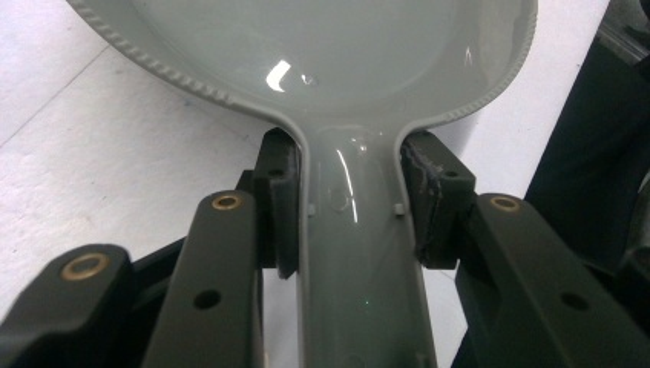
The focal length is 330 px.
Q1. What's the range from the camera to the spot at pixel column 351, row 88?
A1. 13.3 cm

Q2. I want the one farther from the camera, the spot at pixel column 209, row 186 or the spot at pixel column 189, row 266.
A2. The spot at pixel column 209, row 186

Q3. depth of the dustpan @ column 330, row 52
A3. 13.7 cm

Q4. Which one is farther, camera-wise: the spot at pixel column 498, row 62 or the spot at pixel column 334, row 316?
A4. The spot at pixel column 498, row 62

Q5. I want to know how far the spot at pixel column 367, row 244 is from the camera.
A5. 8.9 cm

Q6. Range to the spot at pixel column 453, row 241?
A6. 8.7 cm

